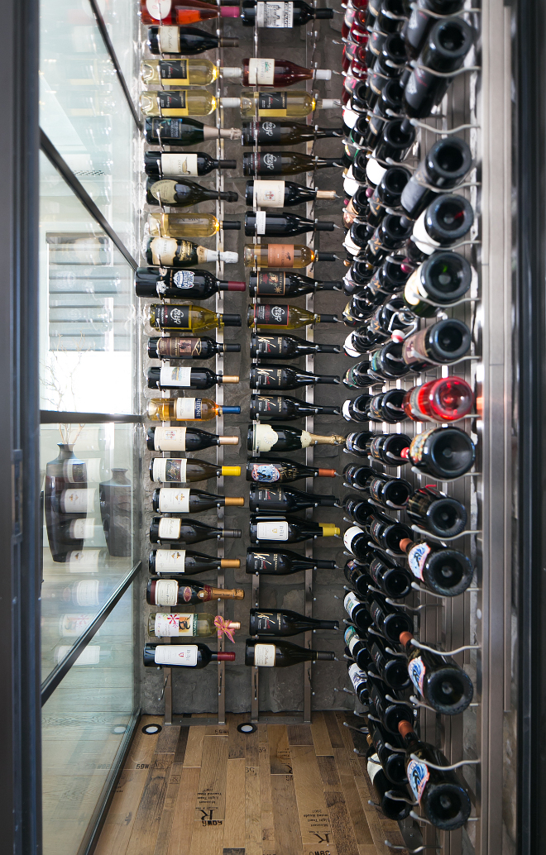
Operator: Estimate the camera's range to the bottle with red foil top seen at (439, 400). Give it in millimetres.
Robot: 963 millimetres or so.
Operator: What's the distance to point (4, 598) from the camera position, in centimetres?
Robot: Its depth is about 89.1 centimetres.
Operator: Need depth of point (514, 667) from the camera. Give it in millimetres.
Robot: Depth: 956 millimetres.
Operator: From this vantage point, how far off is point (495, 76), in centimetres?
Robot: Depth: 93.5 centimetres.
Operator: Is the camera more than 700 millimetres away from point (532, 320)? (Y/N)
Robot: Y
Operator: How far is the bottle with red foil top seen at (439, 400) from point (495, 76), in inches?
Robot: Best guess: 18.7 inches.
